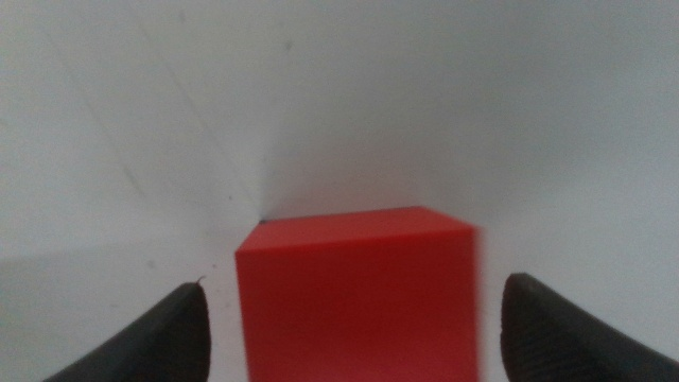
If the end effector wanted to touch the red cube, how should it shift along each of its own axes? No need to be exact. Left 1mm; up 10mm; back 7mm.
